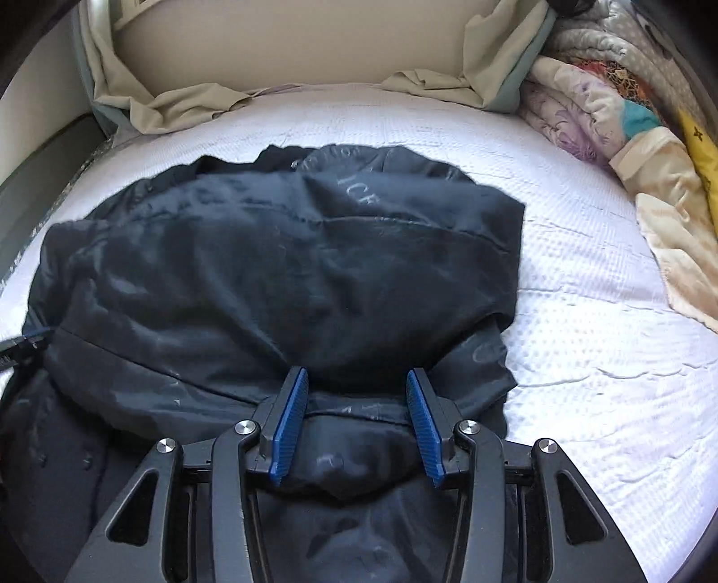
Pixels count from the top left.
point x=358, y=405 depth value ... 10.6 centimeters
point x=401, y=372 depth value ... 11.4 centimeters
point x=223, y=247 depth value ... 12.4 centimeters
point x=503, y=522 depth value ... 3.8 centimeters
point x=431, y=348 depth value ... 11.2 centimeters
